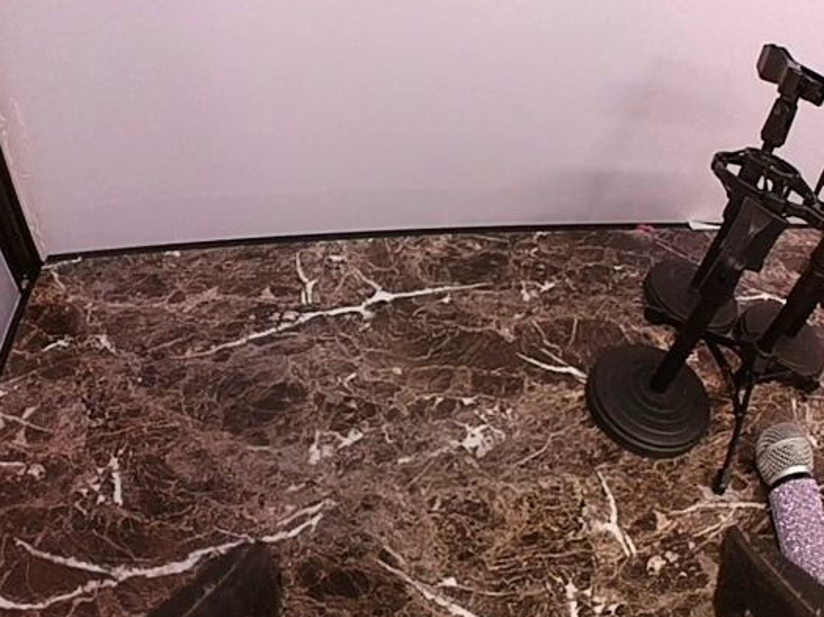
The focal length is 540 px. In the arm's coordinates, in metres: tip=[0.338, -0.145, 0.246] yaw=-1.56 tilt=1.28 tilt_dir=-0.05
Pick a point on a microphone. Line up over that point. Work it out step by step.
Microphone: pixel (785, 461)
Where the gripper would land: below the image
Offset right in the image ≈ 0.272 m
Offset up in the image ≈ 0.152 m
Image right, in the arm's axes = (cos(yaw), sin(yaw)) = (cos(-1.56), sin(-1.56)) = (0.011, -1.000)
Image up, in the arm's axes = (-sin(yaw), cos(yaw)) = (1.000, 0.011)
Move = offset right * image right + offset up * image up = 0.272 * (0.011, -1.000) + 0.152 * (1.000, 0.011) = (0.155, -0.270) m
New position = tip + move = (0.338, -0.145) + (0.155, -0.270) = (0.493, -0.415) m
Length of the move = sqrt(0.155^2 + (-0.270)^2) = 0.311 m
Lined up before the move (within 0.02 m)? 0.311 >= 0.02, so no
